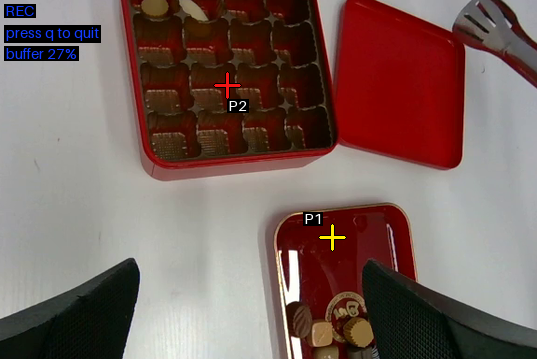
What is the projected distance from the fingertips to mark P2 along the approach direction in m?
0.253
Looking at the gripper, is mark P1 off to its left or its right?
right
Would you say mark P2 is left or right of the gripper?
left
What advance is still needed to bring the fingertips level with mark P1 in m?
0.164
